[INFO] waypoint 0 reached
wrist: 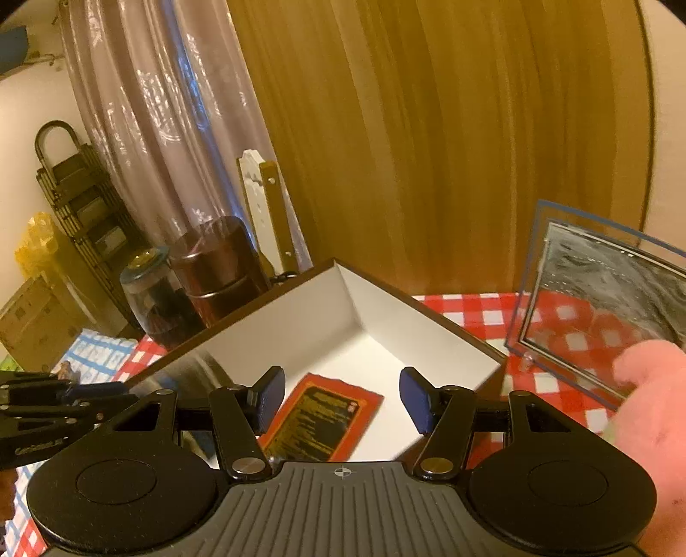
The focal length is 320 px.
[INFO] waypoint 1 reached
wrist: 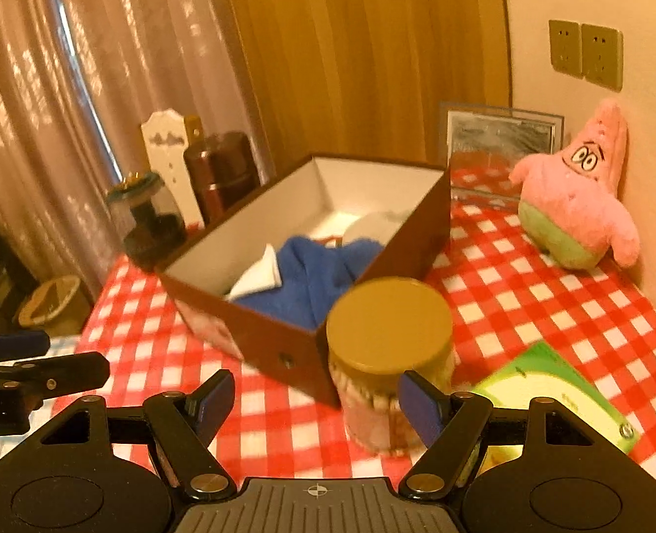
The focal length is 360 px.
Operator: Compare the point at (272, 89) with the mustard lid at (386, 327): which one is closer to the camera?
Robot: mustard lid at (386, 327)
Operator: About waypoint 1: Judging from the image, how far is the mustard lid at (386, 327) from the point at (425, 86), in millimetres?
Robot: 546
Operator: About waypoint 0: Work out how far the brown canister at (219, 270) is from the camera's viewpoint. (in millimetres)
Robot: 356
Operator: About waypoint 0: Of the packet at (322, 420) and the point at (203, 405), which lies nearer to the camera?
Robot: point at (203, 405)
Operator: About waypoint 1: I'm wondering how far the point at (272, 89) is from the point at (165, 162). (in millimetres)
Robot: 623
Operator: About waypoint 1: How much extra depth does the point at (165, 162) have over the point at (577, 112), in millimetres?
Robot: 614
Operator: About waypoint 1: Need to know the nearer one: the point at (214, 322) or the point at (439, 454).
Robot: point at (439, 454)
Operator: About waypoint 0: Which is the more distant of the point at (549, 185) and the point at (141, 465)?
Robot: point at (549, 185)
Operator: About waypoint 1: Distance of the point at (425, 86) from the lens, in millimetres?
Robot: 617
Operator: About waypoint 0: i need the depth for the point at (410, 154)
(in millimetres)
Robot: 345
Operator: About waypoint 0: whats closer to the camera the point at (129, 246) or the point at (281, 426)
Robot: point at (281, 426)
